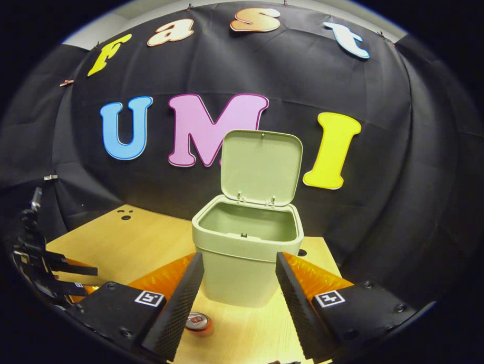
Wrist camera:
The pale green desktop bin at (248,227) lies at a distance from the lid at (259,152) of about 0.238 m.
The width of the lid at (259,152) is 0.186 m.
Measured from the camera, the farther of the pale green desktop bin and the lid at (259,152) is the pale green desktop bin.
